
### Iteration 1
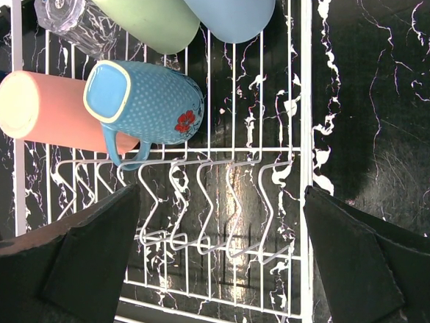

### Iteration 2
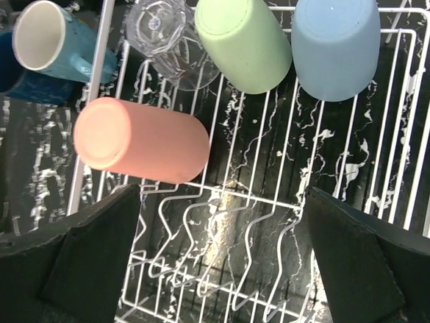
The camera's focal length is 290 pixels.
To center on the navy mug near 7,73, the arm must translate left.
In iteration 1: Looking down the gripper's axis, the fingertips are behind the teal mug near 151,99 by 11.8cm.
